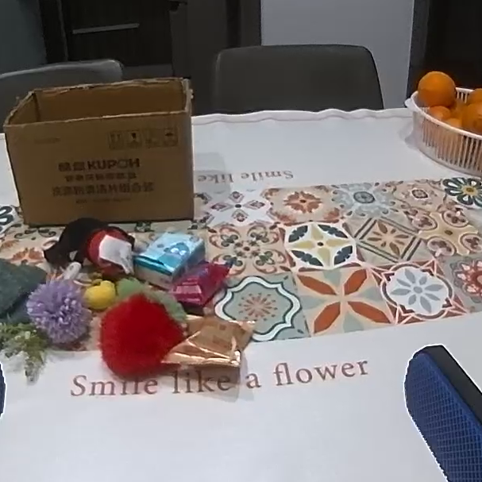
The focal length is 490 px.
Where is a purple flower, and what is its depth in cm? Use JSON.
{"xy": [57, 311], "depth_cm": 44.0}
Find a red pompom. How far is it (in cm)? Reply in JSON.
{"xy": [138, 339], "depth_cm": 40.9}
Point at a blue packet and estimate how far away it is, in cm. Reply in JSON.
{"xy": [170, 257], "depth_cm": 53.0}
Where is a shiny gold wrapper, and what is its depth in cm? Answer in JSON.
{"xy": [214, 345], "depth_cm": 41.7}
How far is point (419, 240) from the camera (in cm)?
57.6
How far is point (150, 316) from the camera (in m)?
0.420
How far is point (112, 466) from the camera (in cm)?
34.8
